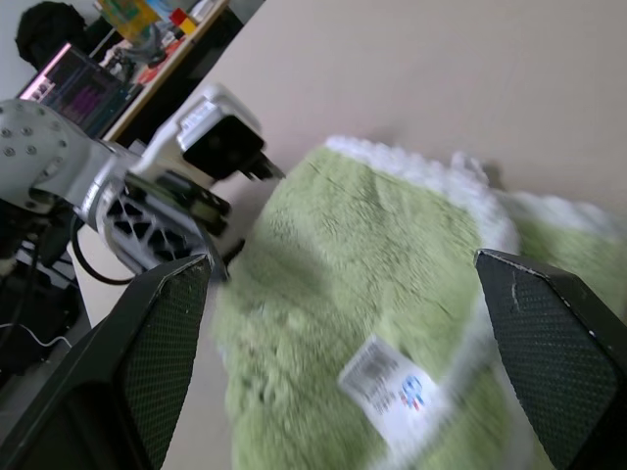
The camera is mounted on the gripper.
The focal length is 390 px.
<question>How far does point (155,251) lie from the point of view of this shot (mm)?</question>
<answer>204 millimetres</answer>
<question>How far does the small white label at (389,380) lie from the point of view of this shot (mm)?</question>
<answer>131 millimetres</answer>
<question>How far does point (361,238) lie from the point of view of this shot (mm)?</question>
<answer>174 millimetres</answer>
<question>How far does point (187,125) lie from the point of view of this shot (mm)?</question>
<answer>227 millimetres</answer>
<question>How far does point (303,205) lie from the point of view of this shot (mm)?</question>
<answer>210 millimetres</answer>
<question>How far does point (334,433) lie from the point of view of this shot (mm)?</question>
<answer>132 millimetres</answer>
